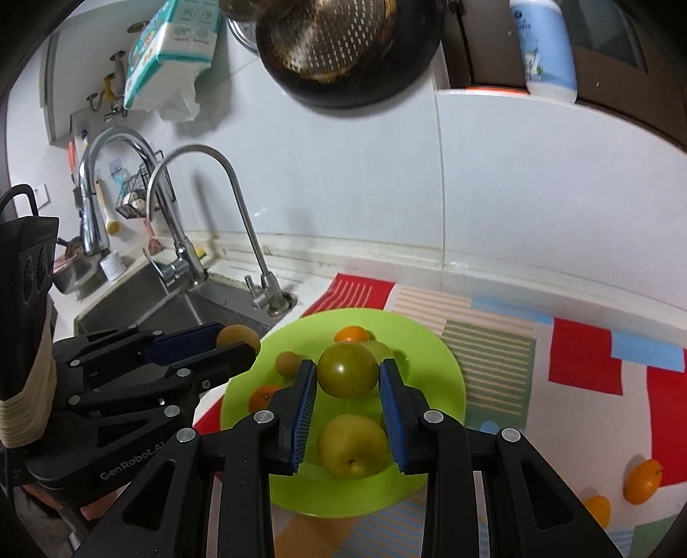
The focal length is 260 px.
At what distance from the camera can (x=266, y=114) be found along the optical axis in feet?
0.990

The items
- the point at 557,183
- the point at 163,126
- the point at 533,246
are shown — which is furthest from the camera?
the point at 163,126

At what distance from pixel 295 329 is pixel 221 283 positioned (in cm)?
28.6

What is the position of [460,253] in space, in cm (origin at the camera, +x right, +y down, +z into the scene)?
(13.5, -5.0, 29.2)

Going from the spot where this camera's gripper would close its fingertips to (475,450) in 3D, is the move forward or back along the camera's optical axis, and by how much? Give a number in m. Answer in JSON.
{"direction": "back", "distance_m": 0.068}

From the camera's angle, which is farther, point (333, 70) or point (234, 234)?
point (234, 234)

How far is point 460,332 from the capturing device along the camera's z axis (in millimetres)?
266

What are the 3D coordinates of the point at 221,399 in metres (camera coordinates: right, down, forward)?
(-0.126, 0.105, 0.231)

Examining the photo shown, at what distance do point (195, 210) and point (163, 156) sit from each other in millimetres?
194

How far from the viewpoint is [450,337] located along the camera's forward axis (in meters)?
0.264

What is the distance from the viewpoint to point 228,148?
0.378 meters

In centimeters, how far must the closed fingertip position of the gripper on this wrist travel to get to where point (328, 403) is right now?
11.6

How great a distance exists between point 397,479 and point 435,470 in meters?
0.125

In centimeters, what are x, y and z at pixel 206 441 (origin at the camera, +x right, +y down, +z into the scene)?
(-4.4, 4.6, 6.5)

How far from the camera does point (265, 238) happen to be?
0.459 meters

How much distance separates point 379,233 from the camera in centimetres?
33.8

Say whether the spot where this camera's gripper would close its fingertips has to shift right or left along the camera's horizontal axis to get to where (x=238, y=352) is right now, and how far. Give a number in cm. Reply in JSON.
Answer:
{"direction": "left", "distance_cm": 6.3}

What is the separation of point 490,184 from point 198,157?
52.9 centimetres

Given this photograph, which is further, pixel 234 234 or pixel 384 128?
pixel 234 234

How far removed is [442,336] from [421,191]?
0.532ft

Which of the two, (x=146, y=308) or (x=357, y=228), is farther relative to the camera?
(x=146, y=308)

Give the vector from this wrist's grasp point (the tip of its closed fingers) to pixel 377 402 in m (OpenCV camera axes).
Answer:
(0.025, 0.057, 0.087)

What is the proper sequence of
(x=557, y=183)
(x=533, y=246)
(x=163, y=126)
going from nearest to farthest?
(x=557, y=183), (x=533, y=246), (x=163, y=126)

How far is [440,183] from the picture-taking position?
0.837ft

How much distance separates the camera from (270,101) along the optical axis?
285mm

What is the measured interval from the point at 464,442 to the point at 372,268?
306mm

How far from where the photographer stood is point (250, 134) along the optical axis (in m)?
0.337
